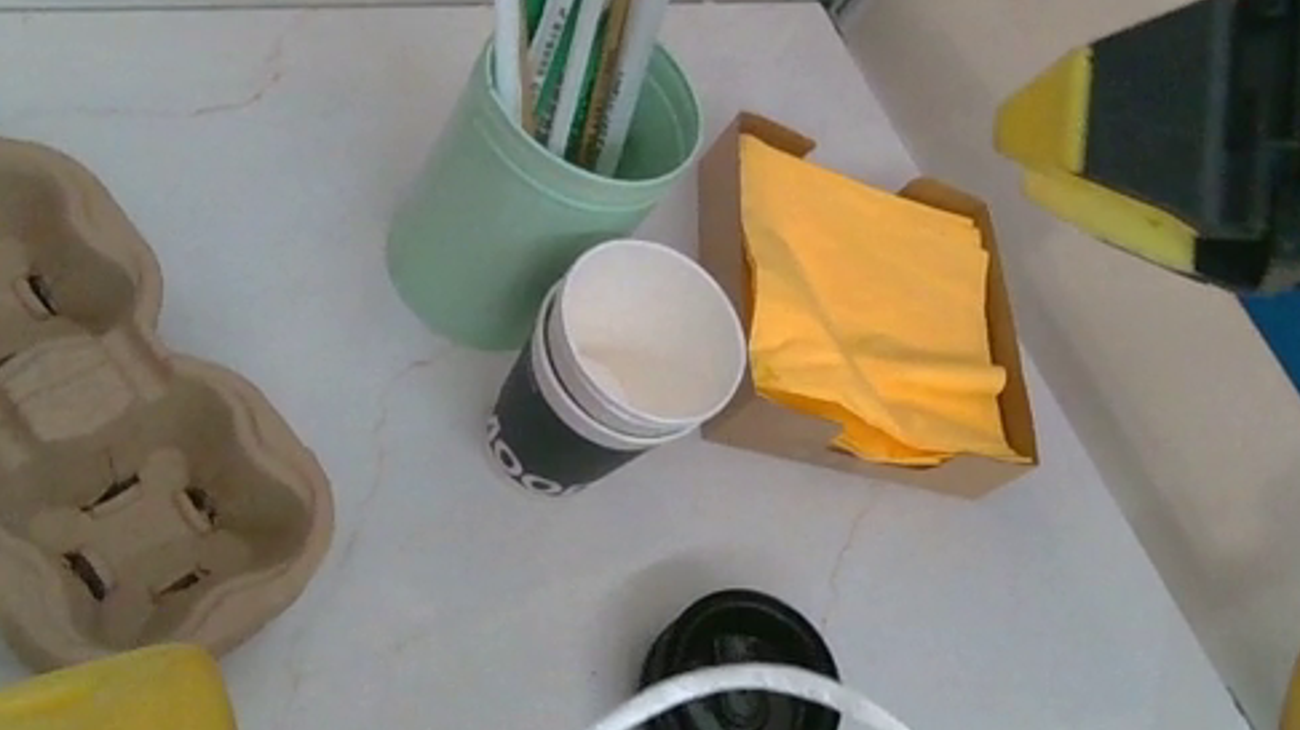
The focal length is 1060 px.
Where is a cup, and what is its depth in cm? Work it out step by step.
Location: (496, 220)
Edges: (455, 109), (605, 239)
Span in pixels = √((605 − 455)² + (239 − 109)²) = 198 px
True span ≈ 8.6 cm
Depth = focal length × true span ÷ span in pixels = 1060 × 8.6 ÷ 198 = 46.0 cm
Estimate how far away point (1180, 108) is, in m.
0.27
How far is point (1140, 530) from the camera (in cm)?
82.4
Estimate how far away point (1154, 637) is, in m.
0.71
